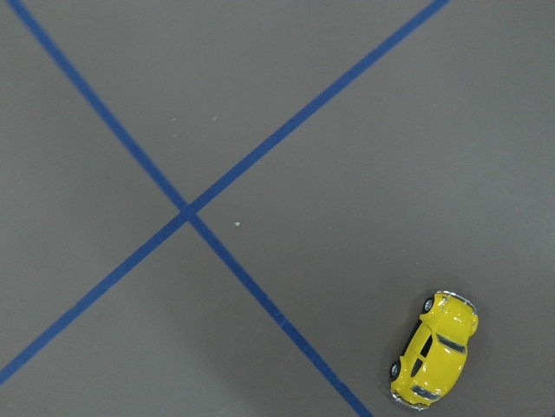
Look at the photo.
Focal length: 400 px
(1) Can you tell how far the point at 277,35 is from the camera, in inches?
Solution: 14.8
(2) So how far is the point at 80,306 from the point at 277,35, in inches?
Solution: 12.3
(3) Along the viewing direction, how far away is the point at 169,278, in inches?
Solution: 15.0
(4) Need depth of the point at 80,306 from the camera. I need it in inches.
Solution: 14.8
